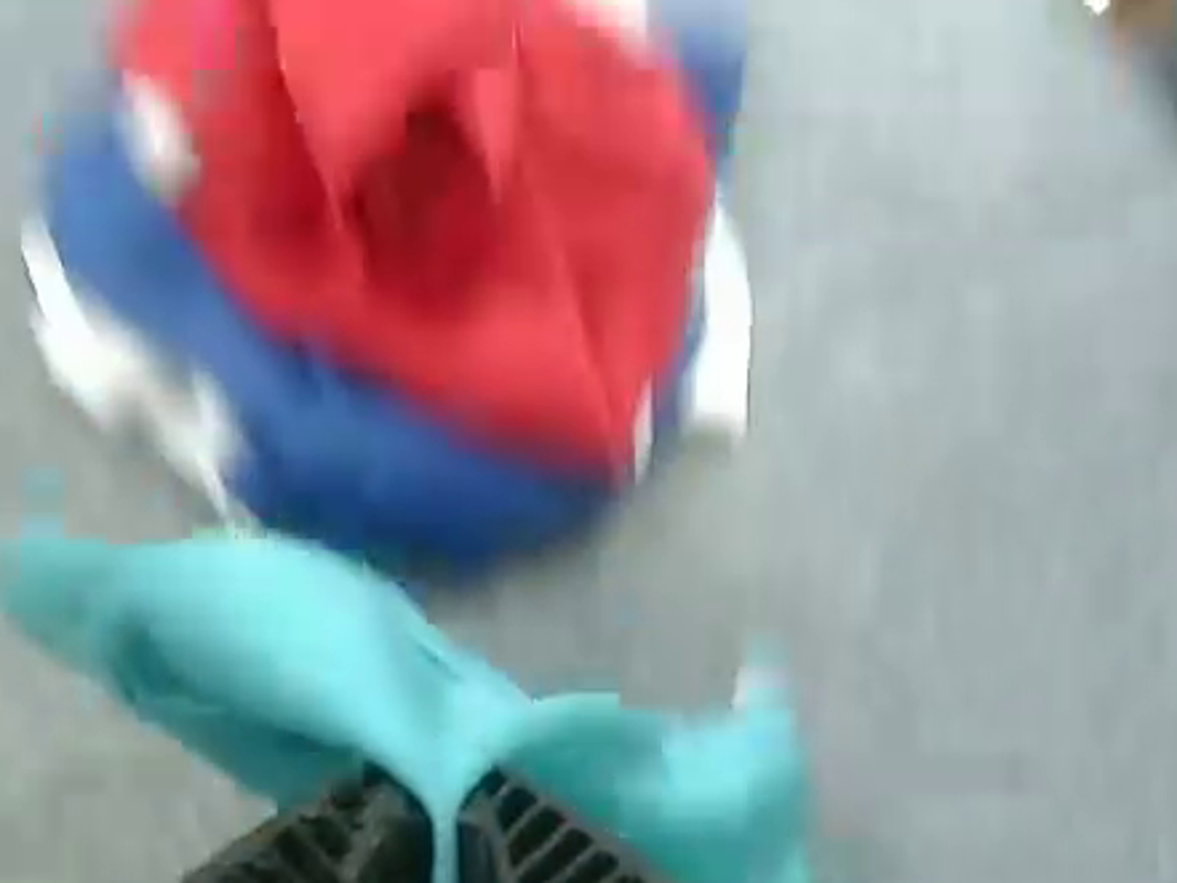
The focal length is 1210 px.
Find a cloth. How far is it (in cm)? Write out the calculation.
Location: (447, 185)
Opposite edges: (126, 73), (686, 273)
Size in the image = √((686 - 126)² + (273 - 73)²) = 595 px
Actual size ≈ 17.6 cm
Depth = focal length · actual size / size in the image = 1210 · 17.6 / 595 = 35.8 cm
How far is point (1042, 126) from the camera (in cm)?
45.6
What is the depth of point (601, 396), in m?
0.37
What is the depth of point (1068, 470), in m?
0.41
